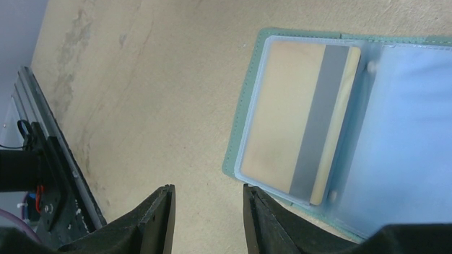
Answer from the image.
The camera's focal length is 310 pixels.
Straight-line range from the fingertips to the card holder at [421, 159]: 9.6 centimeters.
